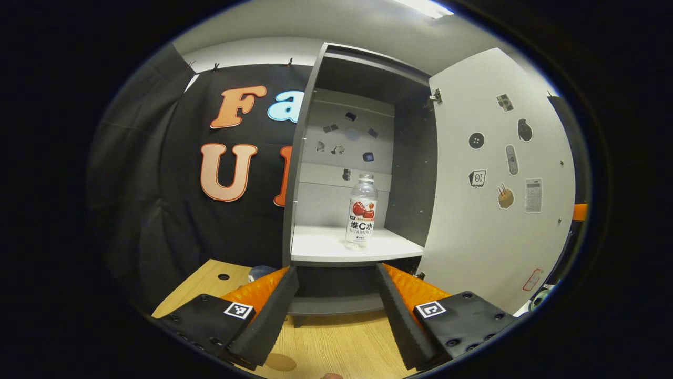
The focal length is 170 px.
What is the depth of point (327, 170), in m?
0.264
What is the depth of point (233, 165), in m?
0.294
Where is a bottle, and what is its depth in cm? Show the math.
Pixel: (363, 211)
Edges: (349, 210), (375, 213)
Size in the image = √((375 - 349)² + (213 - 210)²) = 26 px
Real size ≈ 2.6 cm
Depth = focal length · real size / size in the image = 170 · 2.6 / 26 = 17.0 cm
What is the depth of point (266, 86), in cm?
29.4
